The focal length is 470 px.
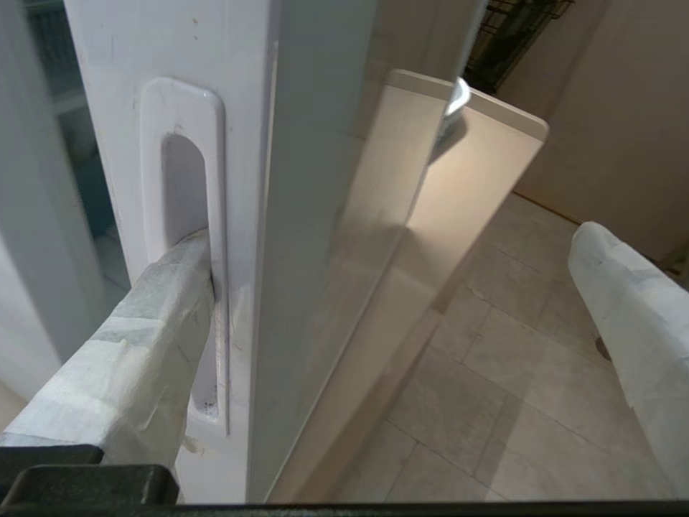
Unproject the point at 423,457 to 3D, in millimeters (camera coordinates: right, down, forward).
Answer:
(226, 566, 1318)

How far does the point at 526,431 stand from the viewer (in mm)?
1453

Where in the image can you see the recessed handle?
(182,187)

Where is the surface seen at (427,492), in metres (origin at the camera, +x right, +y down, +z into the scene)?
(0.224, 0.630, 1.238)

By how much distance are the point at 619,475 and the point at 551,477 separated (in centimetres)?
22.2

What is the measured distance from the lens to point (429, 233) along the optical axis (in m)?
0.57

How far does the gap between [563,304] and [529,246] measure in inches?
12.34

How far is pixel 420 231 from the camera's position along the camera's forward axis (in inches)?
22.63

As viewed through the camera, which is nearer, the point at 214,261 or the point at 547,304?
the point at 214,261

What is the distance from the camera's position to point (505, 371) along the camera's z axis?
159.7cm

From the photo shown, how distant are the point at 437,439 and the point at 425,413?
8.5 centimetres

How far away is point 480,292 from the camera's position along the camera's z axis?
1824mm

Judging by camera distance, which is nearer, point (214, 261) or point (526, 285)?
point (214, 261)

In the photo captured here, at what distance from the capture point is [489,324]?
5.653 feet

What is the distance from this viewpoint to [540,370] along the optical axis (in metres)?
1.64

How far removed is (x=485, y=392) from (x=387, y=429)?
38.8cm

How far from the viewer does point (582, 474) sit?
1.39m
